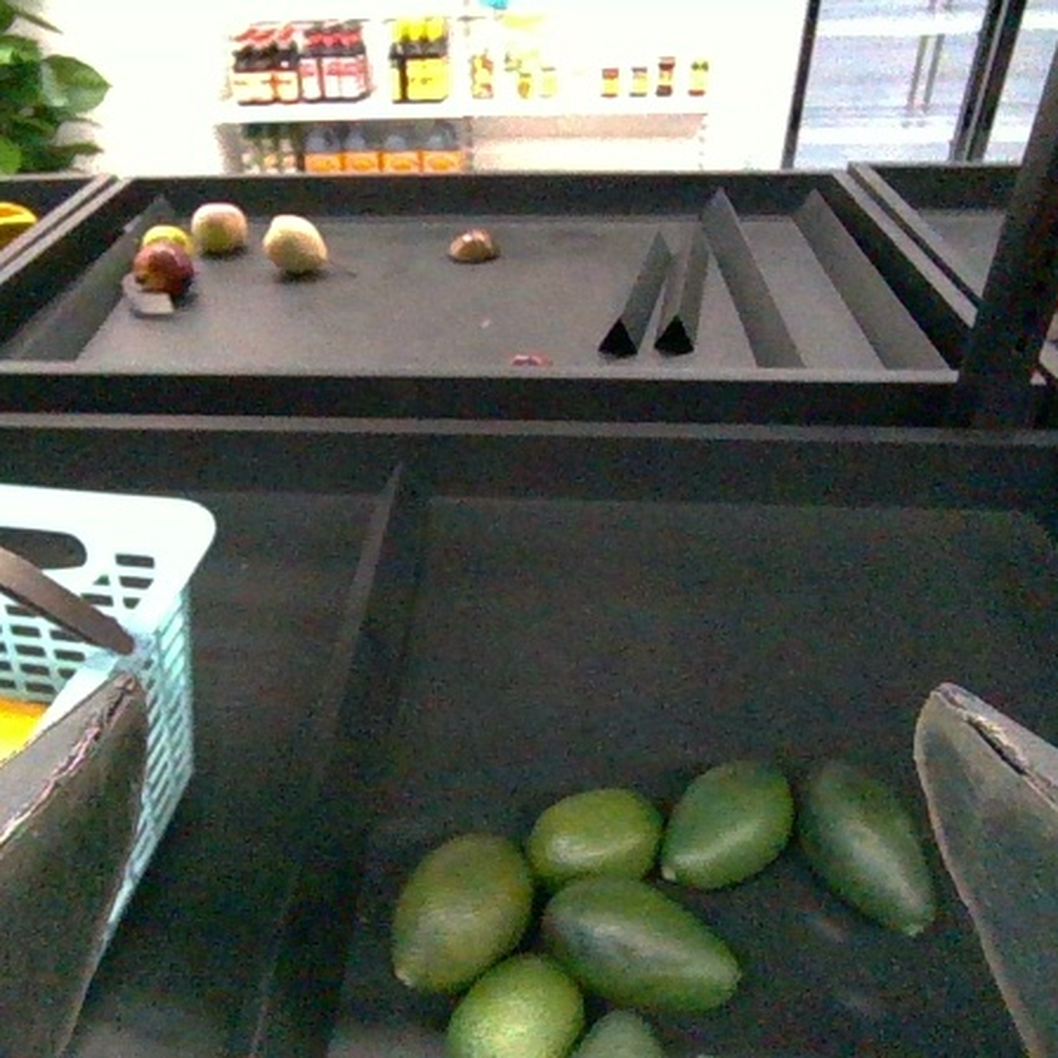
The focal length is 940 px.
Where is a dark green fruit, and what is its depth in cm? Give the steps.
Pixel: (860, 839)
Endpoints: (827, 882), (911, 817)
Size in the image = √((911 - 827)² + (882 - 817)²) = 106 px
Actual size ≈ 6.0 cm
Distance from the camera = focal length × actual size / size in the image = 940 × 6.0 / 106 = 53.2 cm
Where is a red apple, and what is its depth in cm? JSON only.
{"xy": [161, 268], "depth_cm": 128.4}
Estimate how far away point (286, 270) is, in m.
1.36
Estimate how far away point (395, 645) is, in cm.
68.5
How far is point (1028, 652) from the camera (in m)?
0.69
